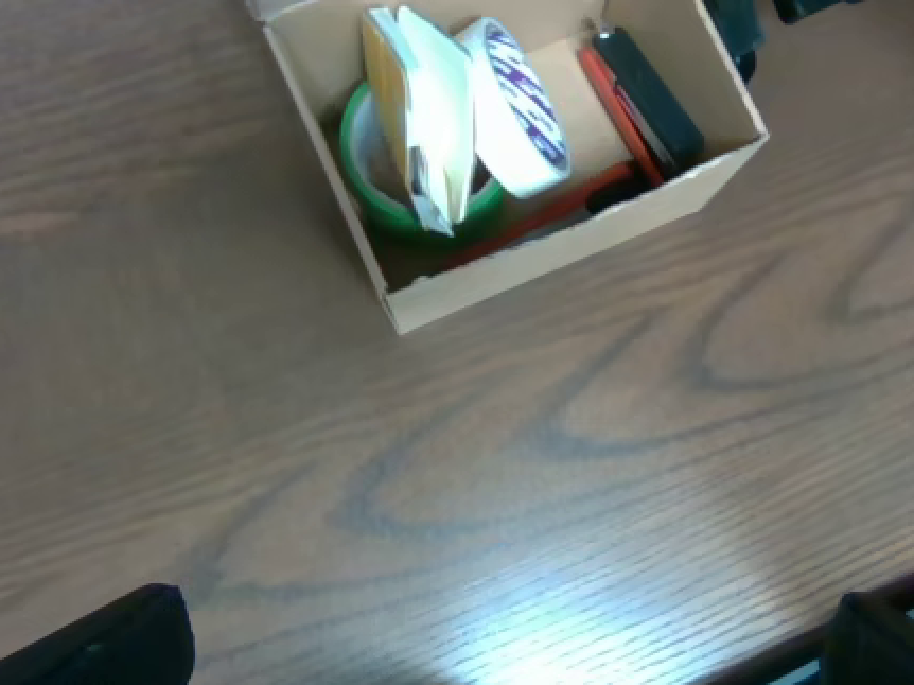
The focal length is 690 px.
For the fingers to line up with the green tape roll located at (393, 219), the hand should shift 5.6 cm left.
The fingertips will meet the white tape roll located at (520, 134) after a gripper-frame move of 0.8 cm right, 3.5 cm up and 26.9 cm forward.
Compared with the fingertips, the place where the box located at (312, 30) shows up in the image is higher.
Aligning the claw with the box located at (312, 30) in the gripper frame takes 8.9 cm left and 7.9 cm up.
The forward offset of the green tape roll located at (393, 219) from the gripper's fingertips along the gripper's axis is 27.9 cm.
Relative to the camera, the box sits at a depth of 31.8 cm.
